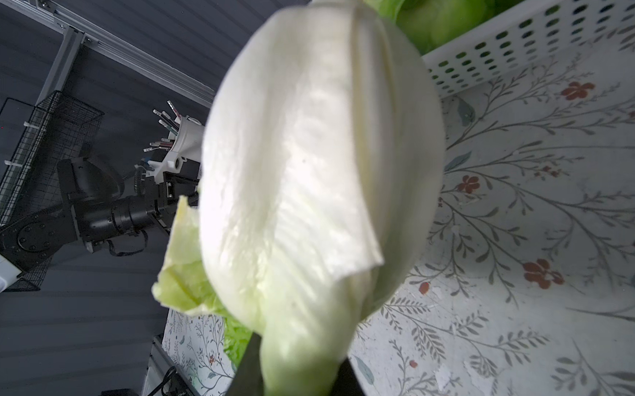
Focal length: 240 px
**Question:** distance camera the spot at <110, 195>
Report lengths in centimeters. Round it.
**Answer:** It's roughly 37 centimeters from the lens.

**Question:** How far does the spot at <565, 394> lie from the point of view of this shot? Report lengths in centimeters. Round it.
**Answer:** Close to 17 centimeters.

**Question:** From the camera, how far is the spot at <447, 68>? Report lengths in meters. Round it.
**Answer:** It's roughly 0.19 meters from the lens.

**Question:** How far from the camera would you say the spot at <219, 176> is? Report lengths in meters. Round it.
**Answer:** I'd estimate 0.06 meters.

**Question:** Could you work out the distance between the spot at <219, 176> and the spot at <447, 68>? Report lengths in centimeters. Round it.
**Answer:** It comes to 20 centimeters.

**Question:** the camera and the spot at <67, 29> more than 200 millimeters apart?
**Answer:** yep

